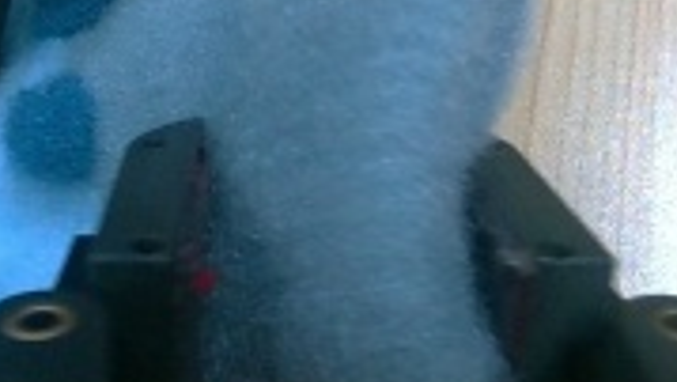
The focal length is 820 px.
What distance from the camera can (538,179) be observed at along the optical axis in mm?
89

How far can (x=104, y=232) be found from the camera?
0.074m

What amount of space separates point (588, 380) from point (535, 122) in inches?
1.95

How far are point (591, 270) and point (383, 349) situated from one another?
0.066 ft

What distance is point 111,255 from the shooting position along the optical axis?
0.070m

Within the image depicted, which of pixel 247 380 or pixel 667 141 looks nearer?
pixel 247 380

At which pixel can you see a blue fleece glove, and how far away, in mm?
[289,145], 92 mm

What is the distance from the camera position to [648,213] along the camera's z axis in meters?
0.113

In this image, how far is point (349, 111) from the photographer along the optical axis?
0.089 meters

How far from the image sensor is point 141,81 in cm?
10.3

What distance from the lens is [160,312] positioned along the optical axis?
0.234 feet

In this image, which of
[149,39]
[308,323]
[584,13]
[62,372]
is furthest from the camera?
[584,13]

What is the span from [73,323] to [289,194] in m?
0.030

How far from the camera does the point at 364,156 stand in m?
0.086

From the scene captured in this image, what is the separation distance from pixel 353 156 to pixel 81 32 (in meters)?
0.046

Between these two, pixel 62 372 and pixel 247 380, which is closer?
pixel 62 372

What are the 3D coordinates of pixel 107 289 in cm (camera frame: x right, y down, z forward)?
(-2.0, 0.9, 7.1)

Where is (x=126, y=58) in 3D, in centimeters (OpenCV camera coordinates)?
(-2.8, -1.7, 10.5)
